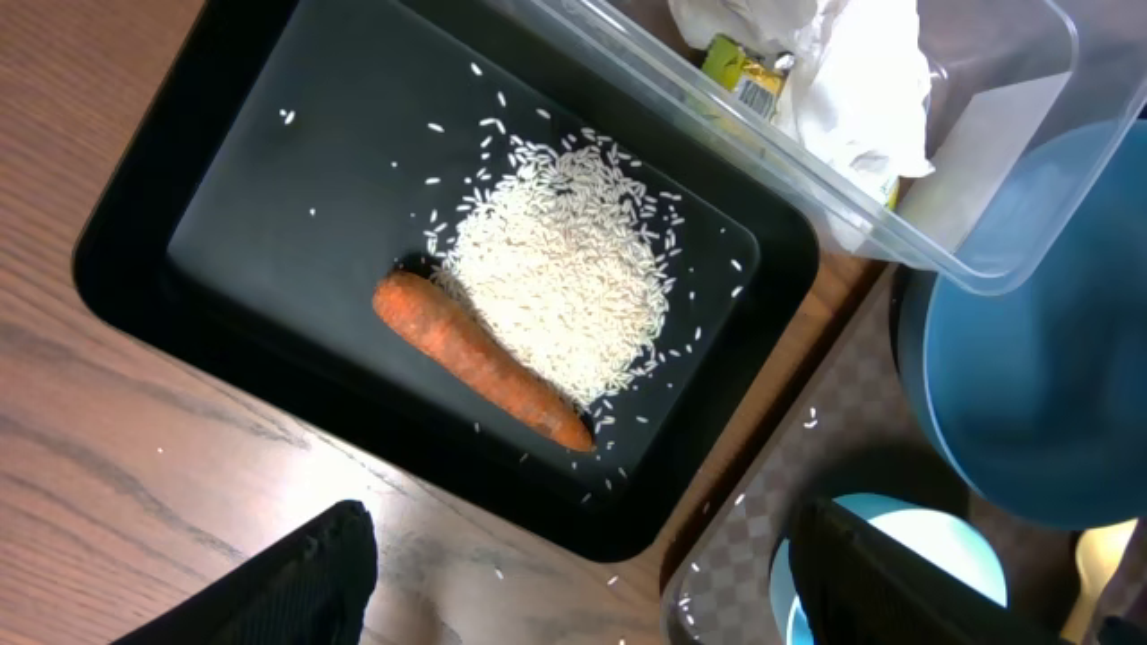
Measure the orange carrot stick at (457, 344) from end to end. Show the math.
Real size ≈ 12.5 cm
Edge pixels: (382, 282), (585, 450)
Apparent size = √((585 - 382)² + (450 - 282)²) = 264 px
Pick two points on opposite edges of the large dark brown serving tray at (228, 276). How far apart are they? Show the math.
Real size ≈ 27.1 cm
Edge pixels: (162, 90), (738, 400)
Apparent size = √((738 - 162)² + (400 - 90)²) = 654 px
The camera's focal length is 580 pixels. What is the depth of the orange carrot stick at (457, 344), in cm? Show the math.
Distance from the camera = focal length × real size / apparent size = 580 × 12.5 / 264 = 27.5 cm
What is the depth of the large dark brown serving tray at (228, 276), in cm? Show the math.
Distance from the camera = focal length × real size / apparent size = 580 × 27.1 / 654 = 24.0 cm
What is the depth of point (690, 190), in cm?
28.9
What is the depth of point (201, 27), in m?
0.214
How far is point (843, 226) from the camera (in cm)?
23.8
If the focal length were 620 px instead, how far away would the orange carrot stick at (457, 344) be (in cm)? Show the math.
Distance from the camera = focal length × real size / apparent size = 620 × 12.5 / 264 = 29.4 cm
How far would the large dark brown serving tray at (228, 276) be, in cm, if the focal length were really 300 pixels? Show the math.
Distance from the camera = focal length × real size / apparent size = 300 × 27.1 / 654 = 12.4 cm
